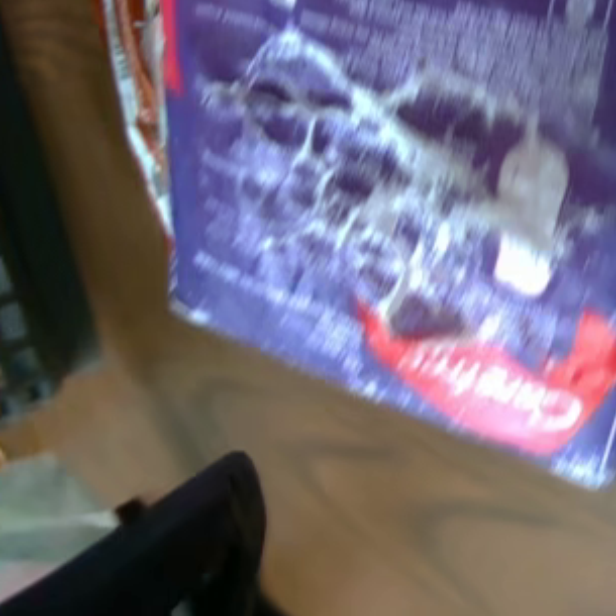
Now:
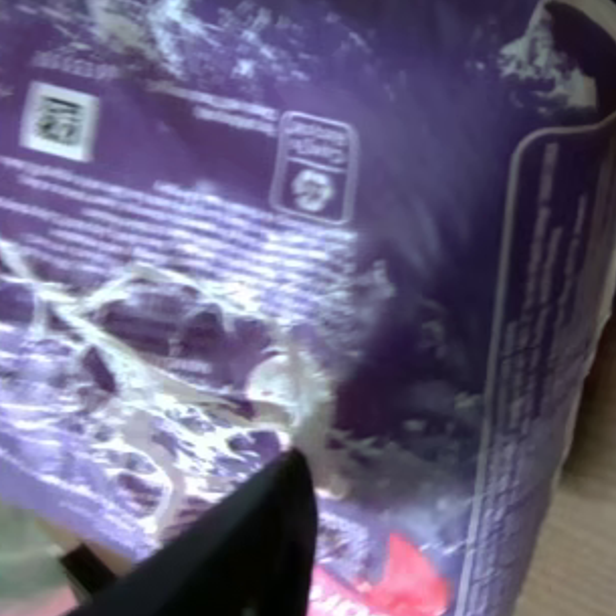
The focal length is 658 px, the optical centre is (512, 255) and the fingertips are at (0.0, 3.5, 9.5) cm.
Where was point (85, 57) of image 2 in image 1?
out of view
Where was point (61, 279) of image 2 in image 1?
[372, 80]
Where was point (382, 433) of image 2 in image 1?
[605, 203]
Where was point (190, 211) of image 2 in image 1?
[481, 24]
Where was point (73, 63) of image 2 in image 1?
out of view
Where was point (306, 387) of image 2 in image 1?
[545, 168]
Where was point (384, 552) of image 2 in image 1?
[574, 329]
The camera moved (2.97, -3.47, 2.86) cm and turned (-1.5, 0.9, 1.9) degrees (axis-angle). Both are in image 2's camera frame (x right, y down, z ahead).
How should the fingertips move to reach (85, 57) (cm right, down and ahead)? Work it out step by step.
Match in image 1: out of view, so can't triangulate
Depth ≈ 7.7 cm
Right of the camera = (x - centre x) * depth / focal length = (85 - 512) * 7.7 / 658 = -5.0 cm
Down from the camera = (y - centre y) * depth / focal length = (57 - 255) * 7.7 / 658 = -2.3 cm
From the fingertips = (right, down, depth) - fingertips = (-5.0, -2.3, 7.7) - (0.0, 3.5, 9.5) = (-5.0, -5.8, -1.8) cm
Would the fingertips close on that exact spot? no
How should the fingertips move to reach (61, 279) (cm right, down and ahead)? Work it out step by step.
Match in image 1: (372, 80)
Lens distortion: small
With the camera's turn undone = (372, 80) rotated by (1.5, -0.9, -1.9) degrees = (354, 66)
Parallax in x = 354 - 61 = 293 px
Pixels from centre = 354 - 512 = -158 px
Depth = (focal length * move right - pixels from centre * move ahead) / parallax = (658 * 2.97 - (-158) * 2.86) / 293 = (1954.26 - (-451.88)) / 293 = 2406.14 / 293 = 8.2 cm
Right of the camera = (x - centre x) * depth / focal length = (61 - 512) * 8.2 / 658 = -5.6 cm
Down from the camera = (y - centre y) * depth / focal length = (279 - 255) * 8.2 / 658 = 0.3 cm
From the fingertips = (right, down, depth) - fingertips = (-5.6, 0.3, 8.2) - (0.0, 3.5, 9.5) = (-5.6, -3.2, -1.3) cm
Would the fingertips close on that exact spot? no
